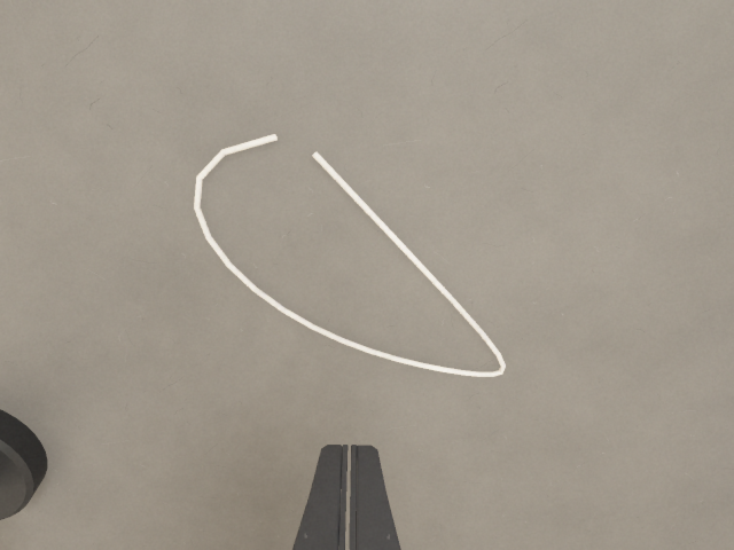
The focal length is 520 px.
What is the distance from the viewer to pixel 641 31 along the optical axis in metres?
0.223

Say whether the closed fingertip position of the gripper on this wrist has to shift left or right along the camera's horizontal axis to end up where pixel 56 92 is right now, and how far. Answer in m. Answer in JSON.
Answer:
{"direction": "left", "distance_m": 0.131}

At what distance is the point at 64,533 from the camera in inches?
14.32

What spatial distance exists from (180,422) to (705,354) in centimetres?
32.2

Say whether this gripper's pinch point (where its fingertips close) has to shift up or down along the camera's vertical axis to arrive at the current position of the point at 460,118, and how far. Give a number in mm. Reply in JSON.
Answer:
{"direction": "up", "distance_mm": 122}

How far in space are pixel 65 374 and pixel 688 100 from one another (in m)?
0.356

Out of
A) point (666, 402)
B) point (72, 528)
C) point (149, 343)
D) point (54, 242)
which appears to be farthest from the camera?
point (72, 528)

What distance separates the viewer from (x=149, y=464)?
335 mm

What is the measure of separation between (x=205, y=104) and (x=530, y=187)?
0.158m

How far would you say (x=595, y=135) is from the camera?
0.244 m

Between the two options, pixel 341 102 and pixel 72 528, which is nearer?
pixel 341 102

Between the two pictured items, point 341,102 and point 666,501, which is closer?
point 341,102

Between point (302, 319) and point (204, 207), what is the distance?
0.078m

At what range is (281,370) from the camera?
0.303 m

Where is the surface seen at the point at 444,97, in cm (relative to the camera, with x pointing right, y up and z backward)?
(3.5, 8.0, -23.3)

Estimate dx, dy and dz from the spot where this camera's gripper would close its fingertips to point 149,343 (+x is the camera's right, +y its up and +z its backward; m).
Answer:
(-0.117, 0.011, -0.143)

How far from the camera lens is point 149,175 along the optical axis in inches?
9.64

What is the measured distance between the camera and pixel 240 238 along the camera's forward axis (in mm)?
262

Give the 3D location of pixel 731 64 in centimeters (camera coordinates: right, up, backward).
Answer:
(16.3, 9.4, -23.2)

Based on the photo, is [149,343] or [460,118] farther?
[149,343]

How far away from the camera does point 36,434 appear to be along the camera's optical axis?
31.9cm

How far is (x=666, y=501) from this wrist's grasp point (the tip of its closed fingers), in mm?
338

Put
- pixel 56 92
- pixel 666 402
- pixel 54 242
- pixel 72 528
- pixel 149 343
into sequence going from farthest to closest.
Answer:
pixel 72 528, pixel 666 402, pixel 149 343, pixel 54 242, pixel 56 92

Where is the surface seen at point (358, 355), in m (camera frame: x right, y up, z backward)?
(-0.005, -0.047, -0.300)

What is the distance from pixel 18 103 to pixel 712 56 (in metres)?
0.308

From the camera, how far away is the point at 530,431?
0.335m

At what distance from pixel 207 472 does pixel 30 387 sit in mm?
118
